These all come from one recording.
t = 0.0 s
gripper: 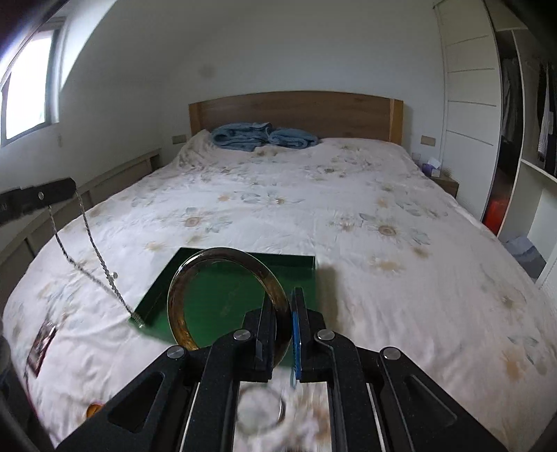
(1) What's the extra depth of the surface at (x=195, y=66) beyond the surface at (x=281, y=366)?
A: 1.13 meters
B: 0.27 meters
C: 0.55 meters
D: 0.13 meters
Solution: A
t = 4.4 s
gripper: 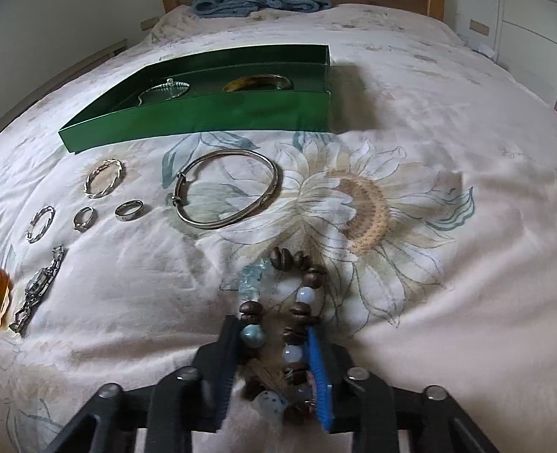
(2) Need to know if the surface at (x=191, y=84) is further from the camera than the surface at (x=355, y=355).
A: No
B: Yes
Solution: B
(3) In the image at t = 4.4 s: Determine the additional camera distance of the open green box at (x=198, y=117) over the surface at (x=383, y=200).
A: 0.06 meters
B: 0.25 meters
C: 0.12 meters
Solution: A
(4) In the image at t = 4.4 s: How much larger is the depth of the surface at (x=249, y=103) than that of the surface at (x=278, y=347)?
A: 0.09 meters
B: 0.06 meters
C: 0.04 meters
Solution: A
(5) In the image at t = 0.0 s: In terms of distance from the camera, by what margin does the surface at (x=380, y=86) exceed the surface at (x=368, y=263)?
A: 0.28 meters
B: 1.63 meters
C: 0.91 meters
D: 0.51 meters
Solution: C
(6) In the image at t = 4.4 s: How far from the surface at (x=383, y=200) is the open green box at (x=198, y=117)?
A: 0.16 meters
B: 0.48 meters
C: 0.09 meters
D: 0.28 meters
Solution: A
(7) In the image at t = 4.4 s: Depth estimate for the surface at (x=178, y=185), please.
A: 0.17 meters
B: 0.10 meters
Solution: A
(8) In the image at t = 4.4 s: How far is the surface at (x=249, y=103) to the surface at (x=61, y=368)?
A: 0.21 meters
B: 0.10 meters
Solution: A
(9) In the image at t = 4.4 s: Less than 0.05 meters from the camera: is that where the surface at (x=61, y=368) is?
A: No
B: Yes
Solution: A
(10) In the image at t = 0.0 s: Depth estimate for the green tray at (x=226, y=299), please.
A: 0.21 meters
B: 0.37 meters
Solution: B
